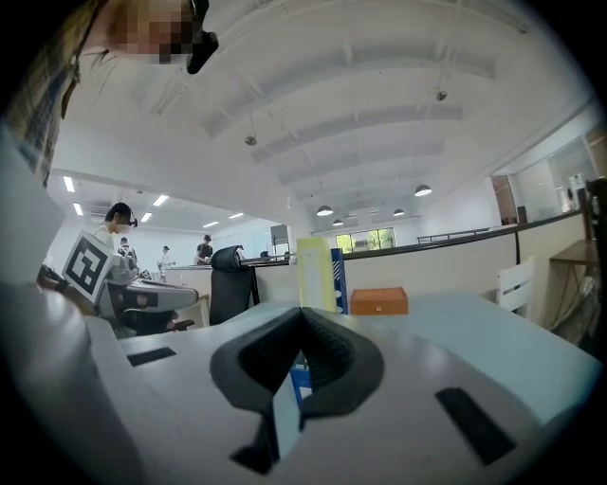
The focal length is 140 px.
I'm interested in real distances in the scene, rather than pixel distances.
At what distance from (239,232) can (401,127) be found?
6.910m

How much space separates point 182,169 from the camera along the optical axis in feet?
6.479

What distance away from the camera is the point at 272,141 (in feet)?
9.831

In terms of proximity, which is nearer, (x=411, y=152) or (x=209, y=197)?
(x=209, y=197)

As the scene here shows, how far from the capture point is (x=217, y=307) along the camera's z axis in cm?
86.5

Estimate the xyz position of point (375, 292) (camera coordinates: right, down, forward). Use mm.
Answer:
(348, 257, 637)

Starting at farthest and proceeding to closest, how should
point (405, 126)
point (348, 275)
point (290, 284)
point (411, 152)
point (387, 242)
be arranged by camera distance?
point (387, 242) > point (411, 152) > point (405, 126) > point (290, 284) > point (348, 275)

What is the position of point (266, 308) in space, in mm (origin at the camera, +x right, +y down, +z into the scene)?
(-217, 393, 761)

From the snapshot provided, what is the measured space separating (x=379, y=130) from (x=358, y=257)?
3.622 meters

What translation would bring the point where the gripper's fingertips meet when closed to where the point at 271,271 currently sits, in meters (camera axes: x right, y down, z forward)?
(-0.199, 0.149, 0.785)

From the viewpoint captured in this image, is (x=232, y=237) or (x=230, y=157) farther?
(x=232, y=237)

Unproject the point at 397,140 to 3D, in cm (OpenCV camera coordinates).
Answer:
(241.4, -255.7, 285.6)

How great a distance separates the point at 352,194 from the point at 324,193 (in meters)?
1.090

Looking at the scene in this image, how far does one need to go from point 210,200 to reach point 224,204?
1.372ft

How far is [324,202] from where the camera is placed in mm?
6043

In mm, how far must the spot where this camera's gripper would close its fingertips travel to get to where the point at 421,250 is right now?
772

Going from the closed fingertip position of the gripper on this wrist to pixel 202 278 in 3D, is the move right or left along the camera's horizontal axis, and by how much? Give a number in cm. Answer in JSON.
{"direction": "left", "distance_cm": 92.8}

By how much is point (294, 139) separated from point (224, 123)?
161.1cm

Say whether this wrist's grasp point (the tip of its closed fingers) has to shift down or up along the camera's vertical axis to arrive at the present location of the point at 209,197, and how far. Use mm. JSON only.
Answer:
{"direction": "up", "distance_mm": 949}

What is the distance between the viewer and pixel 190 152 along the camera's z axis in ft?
6.613

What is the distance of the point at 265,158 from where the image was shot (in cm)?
358.9

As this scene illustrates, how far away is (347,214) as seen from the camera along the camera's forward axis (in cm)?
624.9

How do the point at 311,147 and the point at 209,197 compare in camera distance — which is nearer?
the point at 209,197

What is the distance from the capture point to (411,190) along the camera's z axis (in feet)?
15.764

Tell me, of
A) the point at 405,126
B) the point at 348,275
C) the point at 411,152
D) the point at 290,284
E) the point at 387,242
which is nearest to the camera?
the point at 348,275

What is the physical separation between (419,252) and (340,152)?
3.847 m

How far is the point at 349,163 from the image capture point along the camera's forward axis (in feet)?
12.915
